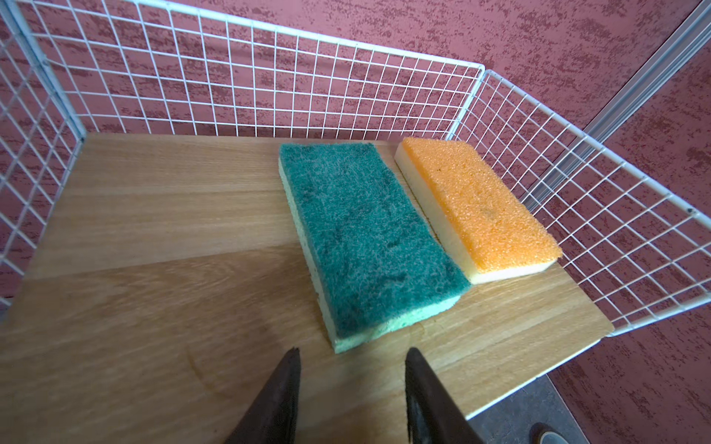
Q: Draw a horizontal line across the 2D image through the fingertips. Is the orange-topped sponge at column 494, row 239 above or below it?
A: above
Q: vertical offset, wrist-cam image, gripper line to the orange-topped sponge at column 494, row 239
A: up: 1.0 centimeters
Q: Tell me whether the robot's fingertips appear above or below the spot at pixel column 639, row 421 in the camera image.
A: above
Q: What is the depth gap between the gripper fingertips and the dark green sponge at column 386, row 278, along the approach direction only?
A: 2.8 centimeters
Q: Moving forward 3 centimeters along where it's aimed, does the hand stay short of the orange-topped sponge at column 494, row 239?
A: yes
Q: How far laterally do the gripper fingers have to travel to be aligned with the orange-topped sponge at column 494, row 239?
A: right: 8.7 centimeters
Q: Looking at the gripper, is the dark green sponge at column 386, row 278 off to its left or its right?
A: right
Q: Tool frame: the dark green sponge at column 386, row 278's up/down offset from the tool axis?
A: up: 1.6 centimeters
